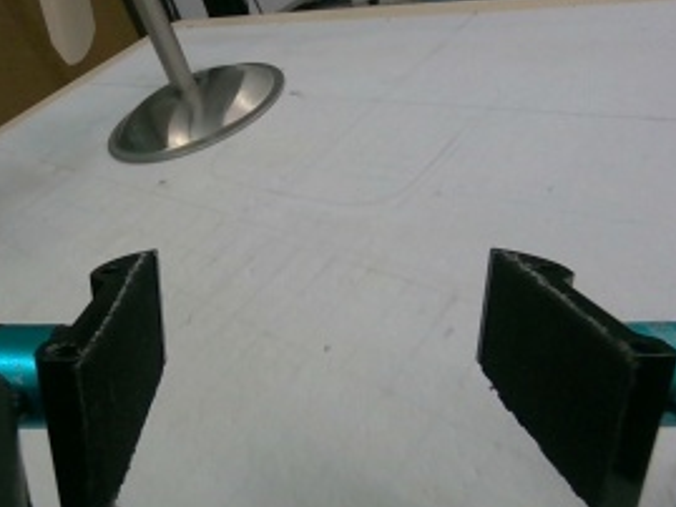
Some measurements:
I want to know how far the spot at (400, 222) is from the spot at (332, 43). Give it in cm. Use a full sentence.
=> In the real scene, the spot at (400, 222) and the spot at (332, 43) are separated by 25.6cm, point to point.
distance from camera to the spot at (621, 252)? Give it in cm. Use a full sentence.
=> In camera coordinates, the spot at (621, 252) has a depth of 21.0cm.
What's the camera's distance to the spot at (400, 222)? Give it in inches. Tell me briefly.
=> The spot at (400, 222) sits 10.0in from the camera.
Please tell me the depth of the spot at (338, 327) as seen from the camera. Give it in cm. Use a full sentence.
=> From the viewpoint of this photo, the spot at (338, 327) is 21.4cm away.
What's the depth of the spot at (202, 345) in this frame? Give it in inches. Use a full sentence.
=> From where the picture was taken, the spot at (202, 345) is about 8.8in away.
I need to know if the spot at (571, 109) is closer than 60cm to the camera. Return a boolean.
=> true
